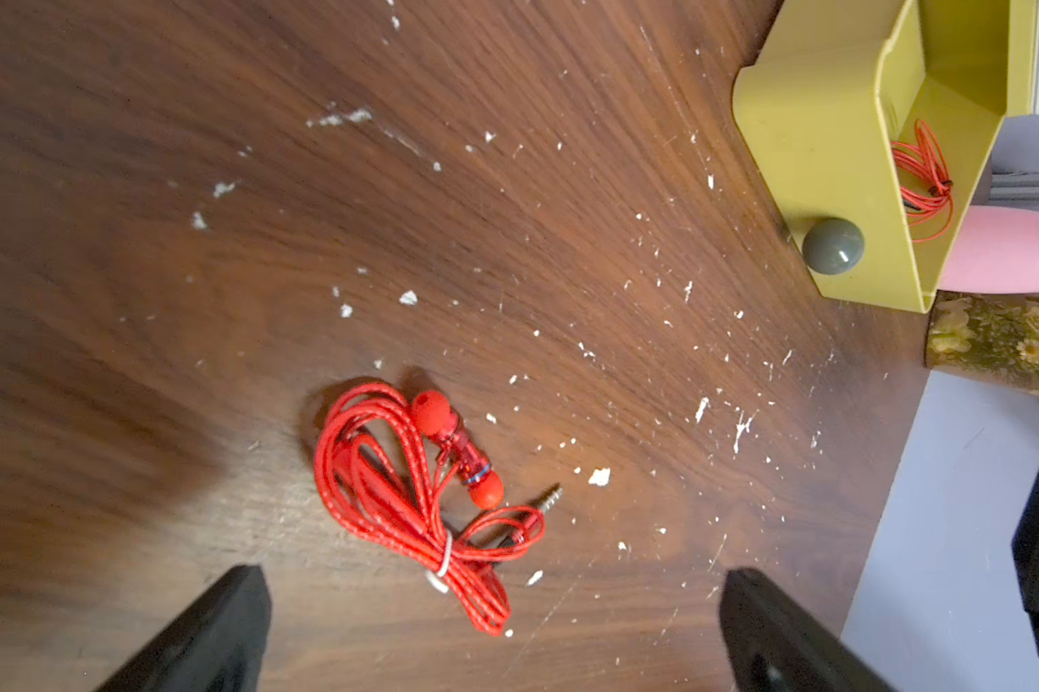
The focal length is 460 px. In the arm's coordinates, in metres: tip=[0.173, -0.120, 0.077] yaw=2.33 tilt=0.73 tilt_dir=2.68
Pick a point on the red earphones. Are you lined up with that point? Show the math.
Red earphones: at (410, 494)
Going straight down, the gripper lands at: (387, 464)
Gap right in the picture ≈ 0.006 m
Gap up in the picture ≈ -0.013 m
Picture right, in the arm's axes = (cos(yaw), sin(yaw)) = (cos(2.33), sin(2.33)) = (-0.688, 0.725)
Picture up, in the arm's axes = (-sin(yaw), cos(yaw)) = (-0.725, -0.688)
Move = gap right × picture right + gap up × picture up = 0.006 × (-0.688, 0.725) + (-0.013) × (-0.725, -0.688) = (0.005, 0.013) m
Target = tip + move = (0.173, -0.120) + (0.005, 0.013) = (0.178, -0.107) m
Distance to move = √(0.005² + 0.013²) = 0.014 m
Lined up (within 0.02 m)? 0.014 < 0.02, so yes
